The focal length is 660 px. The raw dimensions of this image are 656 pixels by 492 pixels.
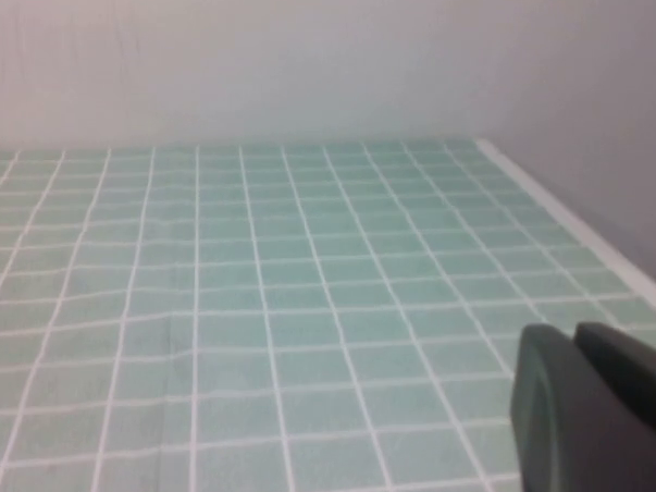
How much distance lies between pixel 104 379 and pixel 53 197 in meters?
0.30

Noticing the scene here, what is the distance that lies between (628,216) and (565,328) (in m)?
0.46

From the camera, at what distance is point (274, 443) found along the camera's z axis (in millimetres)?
370

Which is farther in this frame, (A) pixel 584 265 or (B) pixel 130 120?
(B) pixel 130 120

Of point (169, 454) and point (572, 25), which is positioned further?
point (572, 25)

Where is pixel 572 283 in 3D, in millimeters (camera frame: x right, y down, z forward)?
(199, 31, 543)

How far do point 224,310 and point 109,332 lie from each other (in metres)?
0.08

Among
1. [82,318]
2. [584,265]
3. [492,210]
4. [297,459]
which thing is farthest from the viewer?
[492,210]

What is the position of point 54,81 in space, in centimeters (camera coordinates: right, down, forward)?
(-29.0, -17.5, 70.5)

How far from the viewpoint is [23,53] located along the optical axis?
2.249 ft

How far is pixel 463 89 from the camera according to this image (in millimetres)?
782

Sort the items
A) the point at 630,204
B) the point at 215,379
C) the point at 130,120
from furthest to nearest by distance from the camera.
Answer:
the point at 630,204 → the point at 130,120 → the point at 215,379

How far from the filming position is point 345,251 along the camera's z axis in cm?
57.5

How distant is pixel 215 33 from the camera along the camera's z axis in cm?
70.4

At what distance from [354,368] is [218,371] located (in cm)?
8.8

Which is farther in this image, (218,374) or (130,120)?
(130,120)

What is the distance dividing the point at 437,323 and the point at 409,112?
373mm

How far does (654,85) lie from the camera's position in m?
0.81

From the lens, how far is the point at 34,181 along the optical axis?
0.68 metres

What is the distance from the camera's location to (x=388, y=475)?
35.4 cm

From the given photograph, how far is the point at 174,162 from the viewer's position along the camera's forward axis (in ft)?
2.44

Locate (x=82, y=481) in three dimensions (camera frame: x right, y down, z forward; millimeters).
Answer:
(-128, 122, 343)

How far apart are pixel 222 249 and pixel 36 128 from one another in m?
0.31
